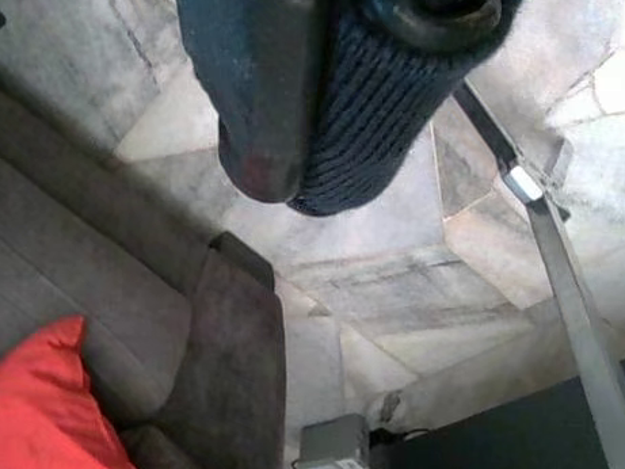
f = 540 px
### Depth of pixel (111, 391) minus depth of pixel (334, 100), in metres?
0.555

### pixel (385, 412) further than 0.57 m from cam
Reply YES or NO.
YES

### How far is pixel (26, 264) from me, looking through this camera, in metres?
0.600

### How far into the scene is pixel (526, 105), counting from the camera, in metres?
0.781

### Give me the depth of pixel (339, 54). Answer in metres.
0.069

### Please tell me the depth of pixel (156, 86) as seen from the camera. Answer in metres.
0.801

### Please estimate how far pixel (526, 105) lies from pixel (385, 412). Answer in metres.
0.812

